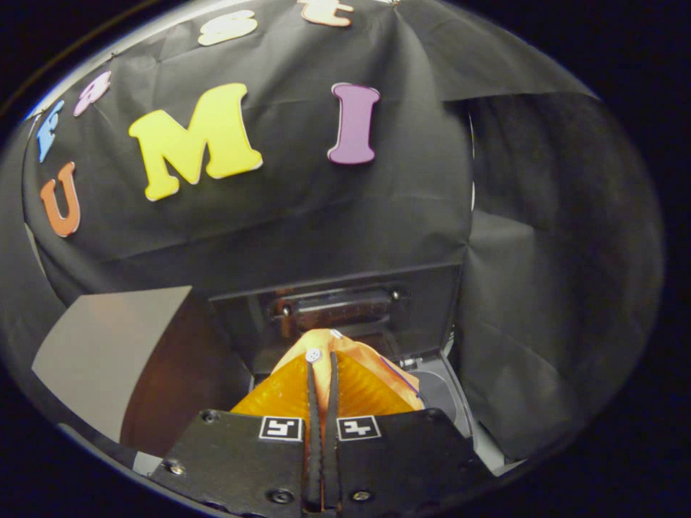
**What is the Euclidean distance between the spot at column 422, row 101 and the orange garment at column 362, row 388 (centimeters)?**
72.8 cm

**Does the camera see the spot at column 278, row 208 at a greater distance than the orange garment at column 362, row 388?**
yes

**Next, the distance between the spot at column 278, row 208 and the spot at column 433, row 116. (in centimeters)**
54.9 cm

